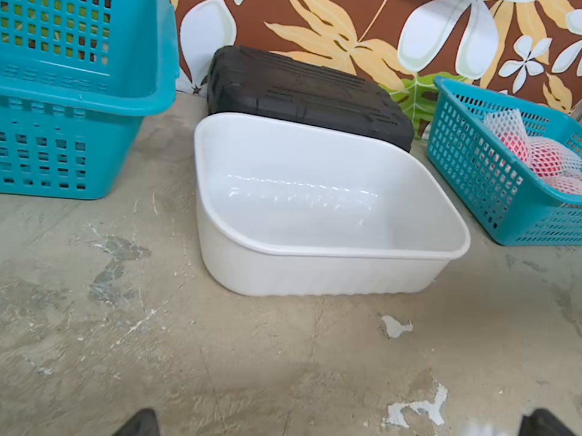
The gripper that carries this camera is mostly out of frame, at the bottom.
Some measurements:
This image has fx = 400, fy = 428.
**How far off is the white rectangular plastic tub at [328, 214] from the hand's fingertips, in metres?**
0.329

**How far forward is the black case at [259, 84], measured from the fingertips along where the gripper points, in metres?**
0.374

**Is the black case located on the left relative to the gripper in this image? Return a boolean.**
True

**Looking at the wrist camera feed, what's the up/down separation between the black case and the gripper's pointing line, in metres? Count down as positive.**
-0.003

